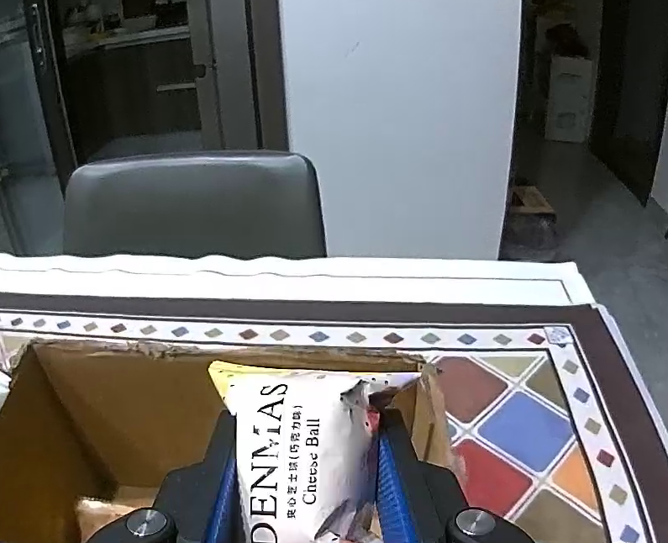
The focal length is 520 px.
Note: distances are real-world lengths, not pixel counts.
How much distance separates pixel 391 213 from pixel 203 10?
0.822m

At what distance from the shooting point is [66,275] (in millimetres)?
615

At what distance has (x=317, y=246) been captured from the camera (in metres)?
0.648

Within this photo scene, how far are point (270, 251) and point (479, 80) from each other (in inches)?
33.03

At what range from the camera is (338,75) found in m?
1.220

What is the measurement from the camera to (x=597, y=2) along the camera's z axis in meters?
2.681

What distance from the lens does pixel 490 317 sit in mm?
522

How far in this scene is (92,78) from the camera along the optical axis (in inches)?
122.40

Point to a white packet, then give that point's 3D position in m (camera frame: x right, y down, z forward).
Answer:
(310, 463), at (-0.004, 0.037, 0.096)

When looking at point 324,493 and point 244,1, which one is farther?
point 244,1

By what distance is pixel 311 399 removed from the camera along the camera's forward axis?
10.4 centimetres

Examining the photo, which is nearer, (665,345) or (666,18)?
(665,345)

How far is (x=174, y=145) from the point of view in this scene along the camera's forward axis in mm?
3093

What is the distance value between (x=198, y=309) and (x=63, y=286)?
0.669ft

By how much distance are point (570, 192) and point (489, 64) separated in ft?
5.288

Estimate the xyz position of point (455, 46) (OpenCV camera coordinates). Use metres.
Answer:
(0.300, -0.547, 1.157)

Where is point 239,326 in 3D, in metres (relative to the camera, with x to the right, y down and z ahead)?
(-0.095, 0.056, 0.520)

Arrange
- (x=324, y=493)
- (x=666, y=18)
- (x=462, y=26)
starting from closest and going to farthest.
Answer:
(x=324, y=493) < (x=462, y=26) < (x=666, y=18)
